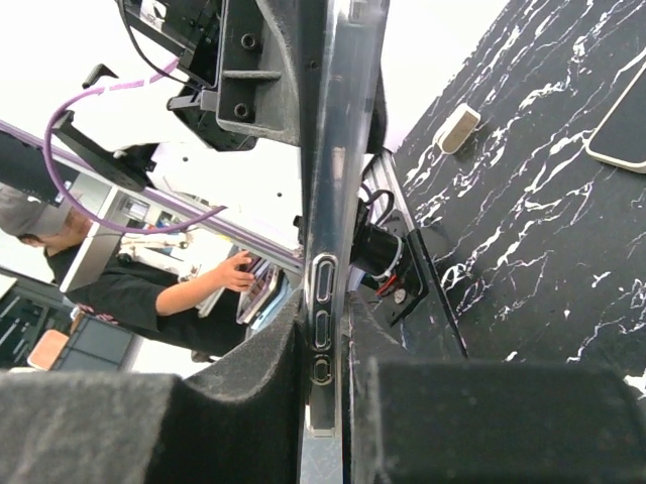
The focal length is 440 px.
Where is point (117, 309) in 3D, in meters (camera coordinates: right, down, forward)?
(-0.540, 0.178, 1.182)

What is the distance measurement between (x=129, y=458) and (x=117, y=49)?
80.3 cm

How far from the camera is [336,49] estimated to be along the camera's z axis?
8.7 cm

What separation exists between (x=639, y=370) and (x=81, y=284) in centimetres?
111.9

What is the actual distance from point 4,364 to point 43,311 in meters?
0.364

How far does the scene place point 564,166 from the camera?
392 mm

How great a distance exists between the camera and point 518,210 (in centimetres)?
42.3

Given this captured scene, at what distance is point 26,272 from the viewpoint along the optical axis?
294.1 centimetres

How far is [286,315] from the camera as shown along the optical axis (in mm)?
116

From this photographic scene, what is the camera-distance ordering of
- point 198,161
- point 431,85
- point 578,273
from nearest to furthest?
point 578,273 < point 198,161 < point 431,85

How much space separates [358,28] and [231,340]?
4.339 ft

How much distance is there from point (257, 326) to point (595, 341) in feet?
2.739

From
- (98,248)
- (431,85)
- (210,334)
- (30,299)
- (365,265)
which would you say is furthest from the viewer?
(30,299)

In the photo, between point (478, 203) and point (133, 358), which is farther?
point (133, 358)

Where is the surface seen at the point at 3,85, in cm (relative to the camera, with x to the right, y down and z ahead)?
(-51.4, -25.3, 73.3)

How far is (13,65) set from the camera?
2.351ft

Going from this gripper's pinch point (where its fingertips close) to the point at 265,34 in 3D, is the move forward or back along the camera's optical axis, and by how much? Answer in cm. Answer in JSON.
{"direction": "forward", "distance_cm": 4.4}

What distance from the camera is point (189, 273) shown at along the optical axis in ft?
4.809

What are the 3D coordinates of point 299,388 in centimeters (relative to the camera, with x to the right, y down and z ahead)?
(-0.6, 3.7, 11.0)

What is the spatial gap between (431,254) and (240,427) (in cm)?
49.4

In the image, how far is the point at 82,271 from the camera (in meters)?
1.037

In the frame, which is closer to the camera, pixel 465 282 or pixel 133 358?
pixel 465 282

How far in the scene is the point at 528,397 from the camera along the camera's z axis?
32 millimetres

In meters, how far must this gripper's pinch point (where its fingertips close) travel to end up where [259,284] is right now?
0.910

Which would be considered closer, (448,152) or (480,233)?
(480,233)

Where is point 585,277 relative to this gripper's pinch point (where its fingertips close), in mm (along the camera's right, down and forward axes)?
(199, 8, 170)

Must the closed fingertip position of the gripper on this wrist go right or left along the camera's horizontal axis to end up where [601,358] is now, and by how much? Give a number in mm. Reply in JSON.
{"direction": "right", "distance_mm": 186}
